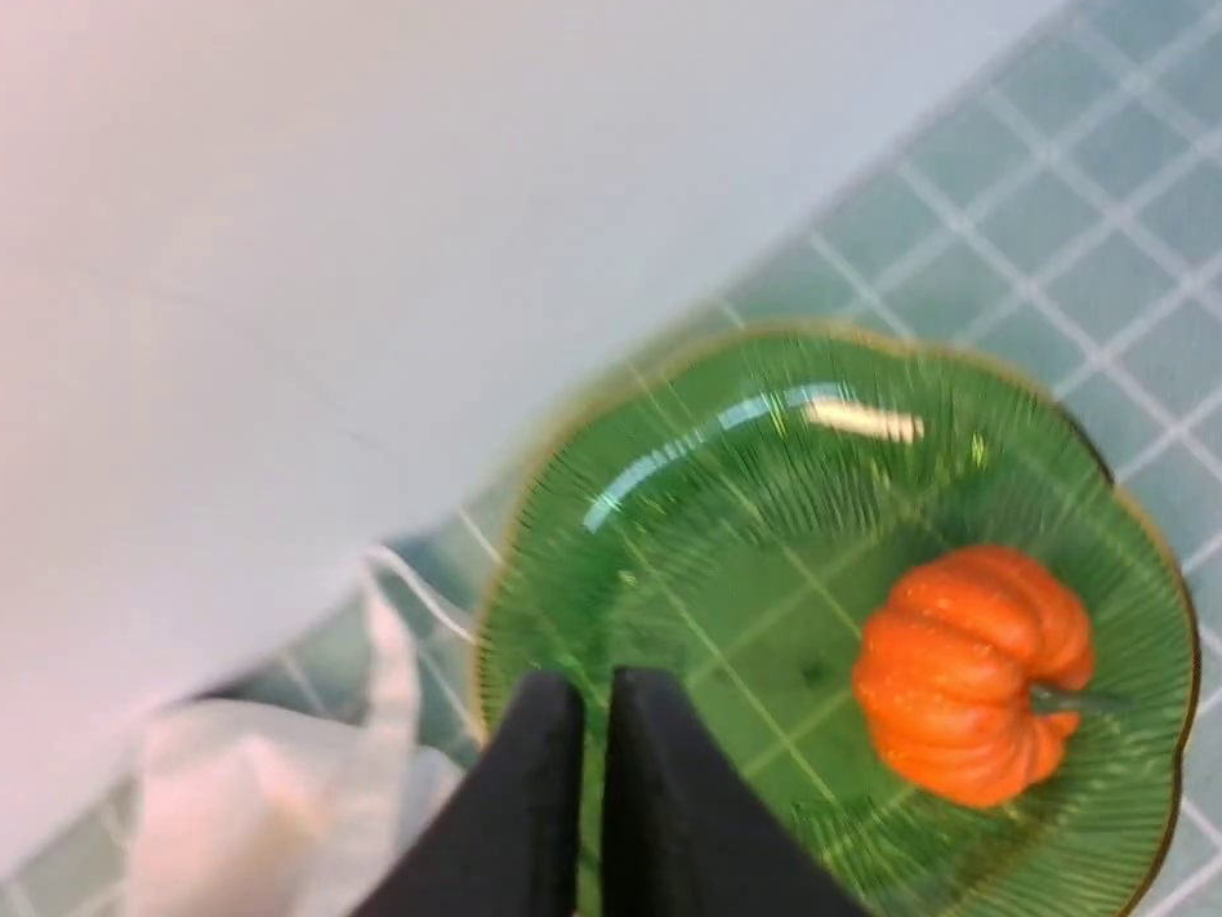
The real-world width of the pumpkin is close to 7.5 cm.
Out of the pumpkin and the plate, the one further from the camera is the plate.
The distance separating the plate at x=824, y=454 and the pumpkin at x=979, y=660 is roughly 12.2 cm.
